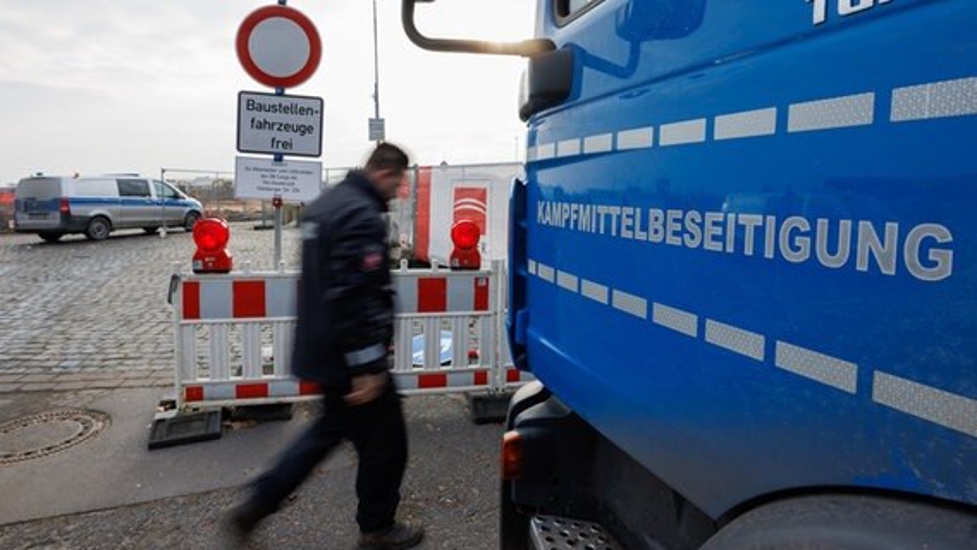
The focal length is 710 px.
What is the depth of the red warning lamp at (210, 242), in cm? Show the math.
Endpoints: (212, 217), (212, 273)
Physical size ≈ 37.2 cm
Apparent size = 273 − 217 = 56 px
Depth = focal length × physical size / apparent size = 710 × 37.2 / 56 = 471.6 cm
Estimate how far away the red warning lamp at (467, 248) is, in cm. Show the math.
Endpoints: (465, 220), (465, 269)
Physical size ≈ 36.2 cm
Apparent size = 269 − 220 = 49 px
Depth = focal length × physical size / apparent size = 710 × 36.2 / 49 = 524.5 cm
